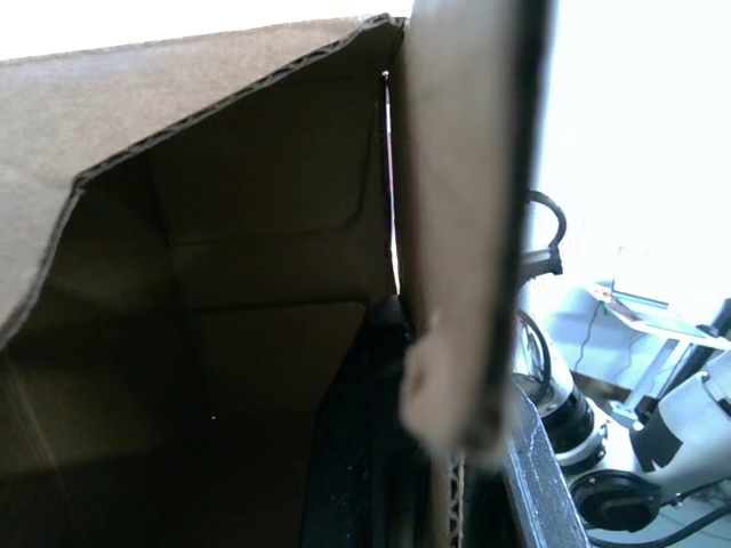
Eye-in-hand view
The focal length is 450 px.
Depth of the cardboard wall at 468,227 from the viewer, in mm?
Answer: Approximately 59 mm.
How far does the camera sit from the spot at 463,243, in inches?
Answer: Roughly 2.4 in from the viewpoint.
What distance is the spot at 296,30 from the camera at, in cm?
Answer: 5.6 cm or so.
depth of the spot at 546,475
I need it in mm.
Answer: It's about 61 mm away.
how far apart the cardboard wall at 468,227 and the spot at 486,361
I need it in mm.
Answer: It comes to 17 mm.
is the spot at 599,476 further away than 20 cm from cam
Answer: yes
